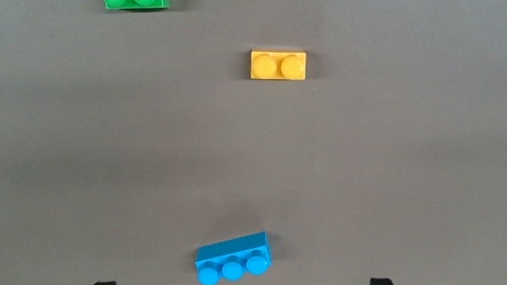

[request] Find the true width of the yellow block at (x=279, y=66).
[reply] 3.2 centimetres
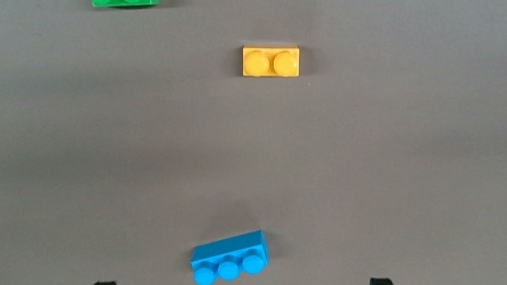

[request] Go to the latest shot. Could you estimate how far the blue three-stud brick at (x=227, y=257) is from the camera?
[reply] 54.0 centimetres
